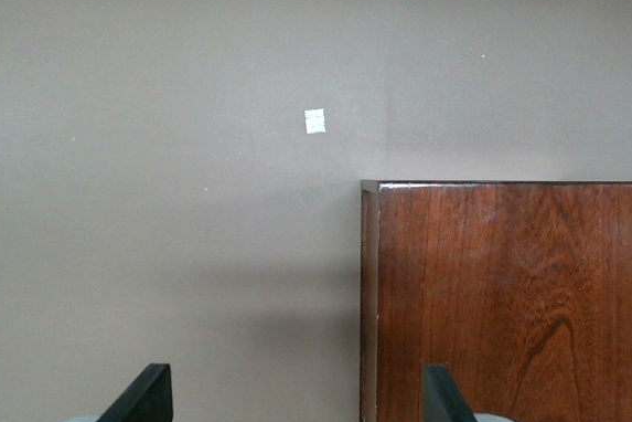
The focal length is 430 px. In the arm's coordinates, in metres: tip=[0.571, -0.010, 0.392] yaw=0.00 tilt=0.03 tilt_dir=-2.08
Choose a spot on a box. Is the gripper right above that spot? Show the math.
Box: pixel (521, 324)
Spot straight below the gripper: (322, 231)
Offset right in the picture ≈ 0.171 m
Offset up in the picture ≈ -0.052 m
Picture right, in the arm's axes = (cos(yaw), sin(yaw)) = (cos(0.00), sin(0.00)) = (1.000, 0.000)
Picture up, in the arm's axes = (-sin(yaw), cos(yaw)) = (0.000, 1.000)
Move = offset right × picture right + offset up × picture up = 0.171 × (1.000, 0.000) + (-0.052) × (0.000, 1.000) = (0.171, -0.052) m
New position = tip + move = (0.571, -0.010) + (0.171, -0.052) = (0.742, -0.062) m
Length of the move = √(0.171² + (-0.052)²) = 0.179 m
Lined up (within 0.02 m)? 0.179 ≥ 0.02, so no
